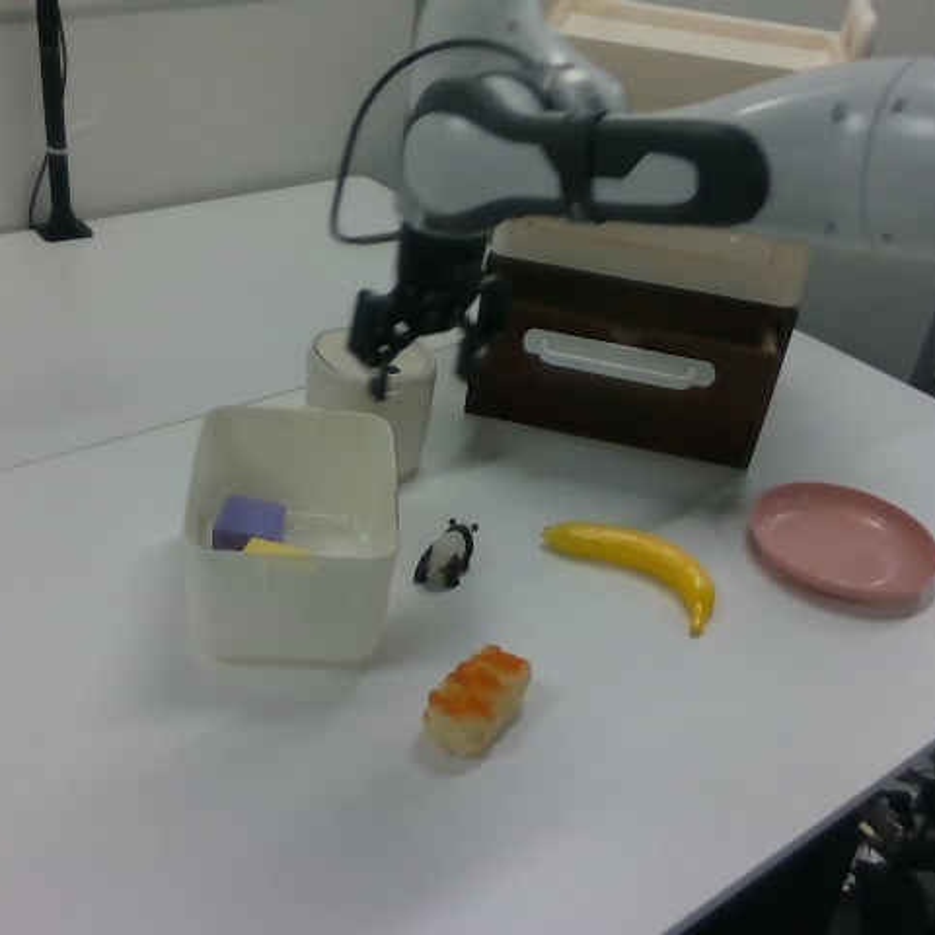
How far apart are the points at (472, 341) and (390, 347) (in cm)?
9.3
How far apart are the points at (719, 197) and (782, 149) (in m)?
0.041
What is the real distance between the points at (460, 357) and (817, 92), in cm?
46.4
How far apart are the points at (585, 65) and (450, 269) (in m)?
0.194
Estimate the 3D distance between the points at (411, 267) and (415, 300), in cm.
3.4
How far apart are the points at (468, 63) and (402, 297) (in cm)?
20.4
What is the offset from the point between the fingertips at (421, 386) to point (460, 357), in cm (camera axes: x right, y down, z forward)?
3.6, -2.7, 1.4
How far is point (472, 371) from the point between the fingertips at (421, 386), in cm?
4.8
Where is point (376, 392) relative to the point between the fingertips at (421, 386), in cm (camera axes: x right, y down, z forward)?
-4.0, 0.7, -3.3
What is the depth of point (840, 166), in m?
0.651
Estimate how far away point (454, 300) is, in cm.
100.4
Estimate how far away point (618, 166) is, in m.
0.703
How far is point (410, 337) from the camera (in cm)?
99.8
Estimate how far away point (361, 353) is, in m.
0.990
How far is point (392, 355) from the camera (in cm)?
100.6
